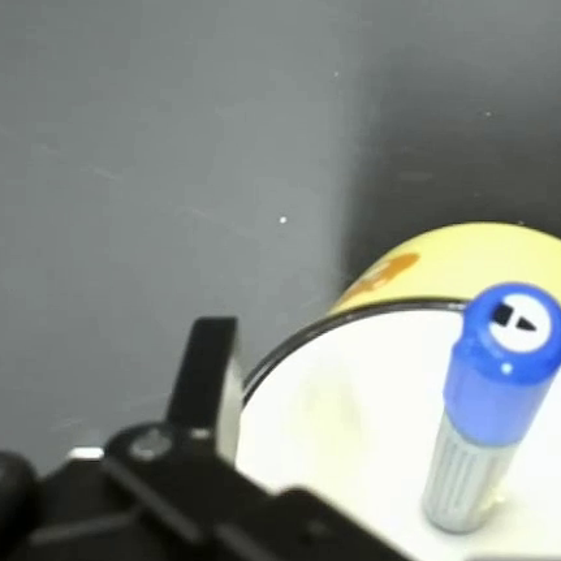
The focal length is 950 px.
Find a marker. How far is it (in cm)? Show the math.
Pixel: (499, 379)
Edge pixels: (444, 385), (528, 429)
Apparent size = √((528 − 444)² + (429 − 385)²) = 95 px
Real size ≈ 1.6 cm
Depth = focal length × real size ÷ apparent size = 950 × 1.6 ÷ 95 = 16.0 cm
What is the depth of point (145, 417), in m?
0.29
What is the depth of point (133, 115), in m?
0.27
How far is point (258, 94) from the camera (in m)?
0.26
